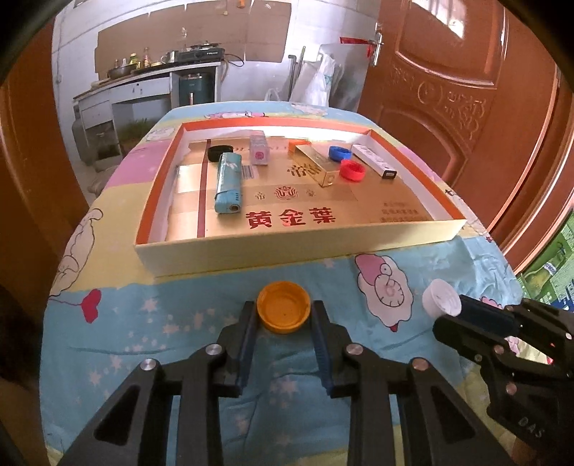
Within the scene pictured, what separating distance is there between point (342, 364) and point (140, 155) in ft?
1.07

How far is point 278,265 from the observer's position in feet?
0.50

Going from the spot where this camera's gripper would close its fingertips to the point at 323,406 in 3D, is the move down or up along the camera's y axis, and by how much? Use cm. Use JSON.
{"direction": "down", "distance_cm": 5.0}

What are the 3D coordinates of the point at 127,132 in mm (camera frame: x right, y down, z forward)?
(-1302, -974, 1269)

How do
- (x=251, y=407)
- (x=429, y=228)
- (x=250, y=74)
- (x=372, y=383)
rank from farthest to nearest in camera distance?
(x=250, y=74) → (x=429, y=228) → (x=251, y=407) → (x=372, y=383)

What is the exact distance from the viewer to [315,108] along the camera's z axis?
0.48 m

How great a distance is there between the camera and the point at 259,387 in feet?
0.33

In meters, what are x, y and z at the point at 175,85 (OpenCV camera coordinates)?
(-0.773, -1.159, 1.078)

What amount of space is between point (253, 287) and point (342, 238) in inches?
2.68

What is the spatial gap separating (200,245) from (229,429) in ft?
0.34

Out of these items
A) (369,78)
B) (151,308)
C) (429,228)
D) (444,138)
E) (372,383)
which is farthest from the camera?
(369,78)

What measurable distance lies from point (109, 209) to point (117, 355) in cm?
14.5

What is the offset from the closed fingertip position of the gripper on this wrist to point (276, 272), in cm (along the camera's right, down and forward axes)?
(-0.5, -2.0, 1.8)

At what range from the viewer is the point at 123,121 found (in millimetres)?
1181

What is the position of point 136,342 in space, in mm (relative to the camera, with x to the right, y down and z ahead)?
(-89, 55, 101)

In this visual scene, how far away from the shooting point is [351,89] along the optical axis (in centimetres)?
118.8

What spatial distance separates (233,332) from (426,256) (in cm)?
18.1

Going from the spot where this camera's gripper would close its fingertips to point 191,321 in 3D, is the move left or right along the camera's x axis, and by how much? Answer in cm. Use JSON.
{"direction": "left", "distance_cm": 5.5}

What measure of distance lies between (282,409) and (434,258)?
0.18 m

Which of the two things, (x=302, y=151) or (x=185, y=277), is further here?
(x=302, y=151)

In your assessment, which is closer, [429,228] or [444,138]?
[429,228]

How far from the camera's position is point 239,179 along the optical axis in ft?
0.62

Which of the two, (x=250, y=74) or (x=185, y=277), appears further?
(x=250, y=74)

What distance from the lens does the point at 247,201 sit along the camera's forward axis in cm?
18.7

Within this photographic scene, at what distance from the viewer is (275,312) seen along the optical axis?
4.83 inches

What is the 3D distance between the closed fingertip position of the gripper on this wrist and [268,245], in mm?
39

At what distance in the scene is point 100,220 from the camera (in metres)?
0.15
